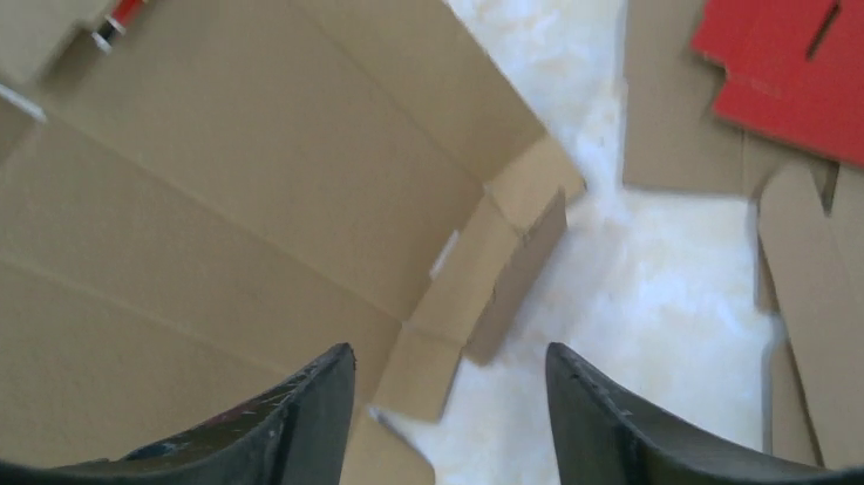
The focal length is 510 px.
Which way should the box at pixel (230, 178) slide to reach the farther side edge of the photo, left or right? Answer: right
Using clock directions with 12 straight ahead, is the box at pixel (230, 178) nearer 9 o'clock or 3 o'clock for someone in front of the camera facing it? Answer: 3 o'clock
